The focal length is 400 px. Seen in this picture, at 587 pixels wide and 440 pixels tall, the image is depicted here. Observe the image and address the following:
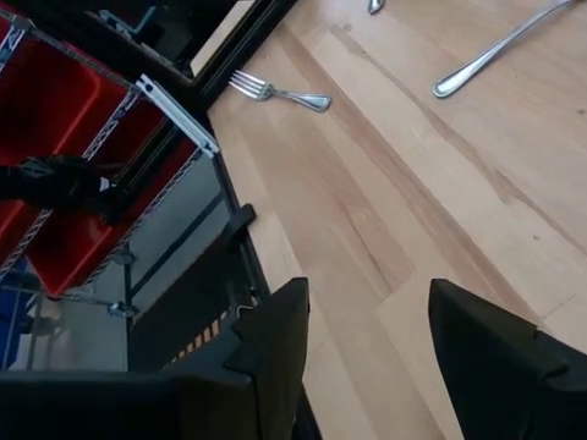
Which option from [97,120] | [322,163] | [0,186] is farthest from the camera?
[97,120]

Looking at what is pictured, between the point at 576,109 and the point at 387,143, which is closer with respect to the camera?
the point at 576,109

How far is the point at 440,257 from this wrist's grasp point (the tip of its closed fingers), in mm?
201

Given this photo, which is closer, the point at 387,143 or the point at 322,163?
the point at 387,143

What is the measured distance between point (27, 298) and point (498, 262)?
373.7 cm

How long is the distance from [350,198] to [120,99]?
138.0 centimetres

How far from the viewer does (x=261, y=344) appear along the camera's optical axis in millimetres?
68

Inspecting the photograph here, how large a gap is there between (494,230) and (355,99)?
8.58 inches

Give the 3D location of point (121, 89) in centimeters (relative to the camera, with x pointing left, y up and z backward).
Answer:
(61.1, 46.7, -147.8)

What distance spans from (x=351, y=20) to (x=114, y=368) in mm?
2379

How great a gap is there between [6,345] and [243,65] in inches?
123.99

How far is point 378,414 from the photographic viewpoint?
28.0 cm

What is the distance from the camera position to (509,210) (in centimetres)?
26.3

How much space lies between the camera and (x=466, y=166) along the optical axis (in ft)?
0.976

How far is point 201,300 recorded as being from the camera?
1.948 m

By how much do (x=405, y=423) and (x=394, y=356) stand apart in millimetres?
45

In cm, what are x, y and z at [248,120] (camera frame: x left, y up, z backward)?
(6.1, 13.8, -55.8)

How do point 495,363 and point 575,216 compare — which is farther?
point 575,216

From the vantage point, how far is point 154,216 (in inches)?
104.46

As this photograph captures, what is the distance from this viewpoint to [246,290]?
1.327 feet

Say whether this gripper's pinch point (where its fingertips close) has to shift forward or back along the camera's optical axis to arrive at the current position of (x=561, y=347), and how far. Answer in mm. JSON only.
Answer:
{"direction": "back", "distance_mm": 45}

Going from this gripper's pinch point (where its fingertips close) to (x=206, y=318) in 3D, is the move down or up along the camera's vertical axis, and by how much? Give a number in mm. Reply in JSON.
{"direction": "down", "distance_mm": 435}

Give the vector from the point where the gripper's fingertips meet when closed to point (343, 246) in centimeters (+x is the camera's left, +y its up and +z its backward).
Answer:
(-2.4, -0.5, -25.1)

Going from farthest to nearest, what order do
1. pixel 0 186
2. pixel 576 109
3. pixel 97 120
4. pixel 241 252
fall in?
1. pixel 97 120
2. pixel 0 186
3. pixel 241 252
4. pixel 576 109

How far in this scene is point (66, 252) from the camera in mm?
2076

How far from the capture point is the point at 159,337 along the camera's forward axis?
2.091 meters

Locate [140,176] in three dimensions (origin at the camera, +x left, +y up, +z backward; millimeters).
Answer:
(263, 75, -710)
